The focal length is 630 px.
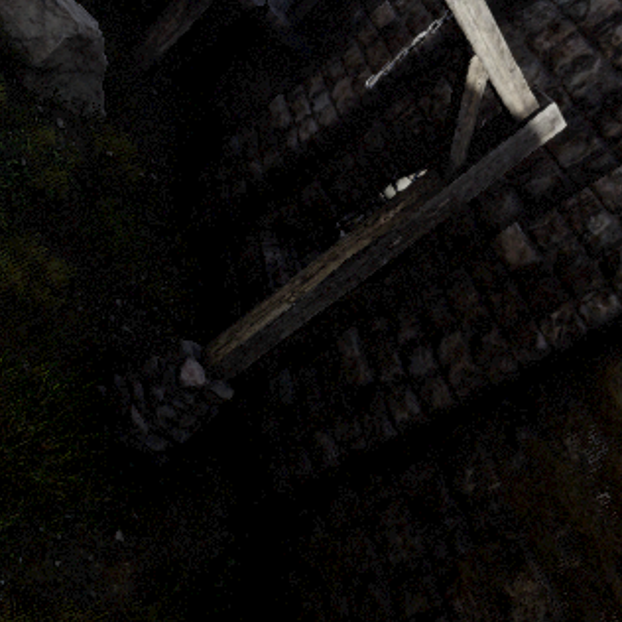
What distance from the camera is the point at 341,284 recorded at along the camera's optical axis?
17.9ft

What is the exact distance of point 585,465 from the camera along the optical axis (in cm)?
543

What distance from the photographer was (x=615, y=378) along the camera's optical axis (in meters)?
5.60

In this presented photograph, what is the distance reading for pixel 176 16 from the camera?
9.87 meters

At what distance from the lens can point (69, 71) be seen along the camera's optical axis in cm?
808

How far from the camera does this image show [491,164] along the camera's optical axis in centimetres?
502

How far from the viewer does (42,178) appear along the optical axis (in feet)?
23.1

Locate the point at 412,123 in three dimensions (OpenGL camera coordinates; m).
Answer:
(1.28, 2.40, -8.43)

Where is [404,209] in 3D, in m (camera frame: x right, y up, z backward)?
(0.73, 0.80, -5.20)

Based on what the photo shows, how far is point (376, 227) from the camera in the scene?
5293 mm

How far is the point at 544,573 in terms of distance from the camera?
5218 millimetres
